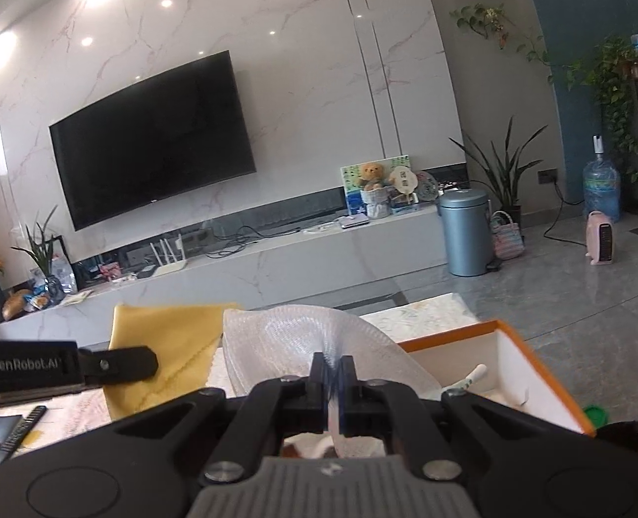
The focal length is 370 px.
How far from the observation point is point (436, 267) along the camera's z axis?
1.902 m

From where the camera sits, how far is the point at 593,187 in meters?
1.860

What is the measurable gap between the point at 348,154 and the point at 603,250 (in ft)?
4.652

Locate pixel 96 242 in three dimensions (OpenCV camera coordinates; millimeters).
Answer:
(-1397, -119, 2042)

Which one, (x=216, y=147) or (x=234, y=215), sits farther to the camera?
(x=234, y=215)

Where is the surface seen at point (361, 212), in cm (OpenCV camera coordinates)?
(23.2, -25.6, 202.6)

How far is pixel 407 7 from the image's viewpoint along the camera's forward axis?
172.0cm

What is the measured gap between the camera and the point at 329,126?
192.3cm

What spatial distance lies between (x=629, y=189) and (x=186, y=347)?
9.216 feet

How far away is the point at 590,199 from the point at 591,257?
65.8 centimetres

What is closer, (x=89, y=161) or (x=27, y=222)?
(x=89, y=161)

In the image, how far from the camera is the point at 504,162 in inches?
77.31

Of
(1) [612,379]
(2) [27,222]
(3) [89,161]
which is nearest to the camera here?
(1) [612,379]

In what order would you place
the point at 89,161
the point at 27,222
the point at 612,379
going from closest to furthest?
the point at 612,379 < the point at 89,161 < the point at 27,222

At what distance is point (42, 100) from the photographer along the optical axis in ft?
5.694

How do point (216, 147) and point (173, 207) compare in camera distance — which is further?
point (173, 207)

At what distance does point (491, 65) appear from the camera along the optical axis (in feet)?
6.022

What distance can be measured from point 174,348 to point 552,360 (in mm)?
1172

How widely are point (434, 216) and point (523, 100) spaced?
1021mm

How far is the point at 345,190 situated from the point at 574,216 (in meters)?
1.580

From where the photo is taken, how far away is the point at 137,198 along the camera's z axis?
6.187 feet

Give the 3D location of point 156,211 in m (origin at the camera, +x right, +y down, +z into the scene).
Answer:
(-0.945, -0.279, 2.007)

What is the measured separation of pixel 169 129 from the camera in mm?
1784
